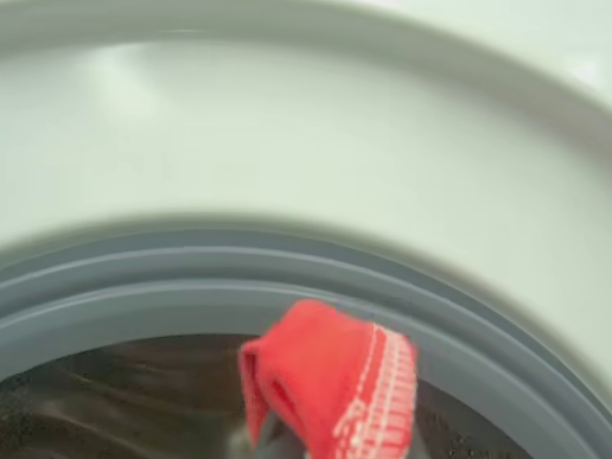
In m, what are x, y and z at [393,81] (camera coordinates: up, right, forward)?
(0.043, 0.025, 0.169)

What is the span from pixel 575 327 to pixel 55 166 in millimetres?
156

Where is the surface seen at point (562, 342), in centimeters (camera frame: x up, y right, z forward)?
(-3.4, 7.6, 16.7)

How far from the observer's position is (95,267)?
16.0cm

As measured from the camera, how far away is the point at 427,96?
169 mm

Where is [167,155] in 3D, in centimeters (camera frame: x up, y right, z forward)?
(2.0, -3.8, 16.4)

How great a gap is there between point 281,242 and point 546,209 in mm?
78

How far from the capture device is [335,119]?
0.545 feet

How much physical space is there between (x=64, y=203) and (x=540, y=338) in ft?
0.46

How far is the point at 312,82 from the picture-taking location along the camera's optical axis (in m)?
0.17

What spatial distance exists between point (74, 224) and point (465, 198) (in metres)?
0.11

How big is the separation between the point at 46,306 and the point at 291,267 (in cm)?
6.7

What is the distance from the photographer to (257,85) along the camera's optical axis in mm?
168

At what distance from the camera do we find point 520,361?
0.17 metres

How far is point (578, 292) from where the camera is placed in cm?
16.8

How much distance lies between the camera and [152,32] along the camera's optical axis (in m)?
0.17

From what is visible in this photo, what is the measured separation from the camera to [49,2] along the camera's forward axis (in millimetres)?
159
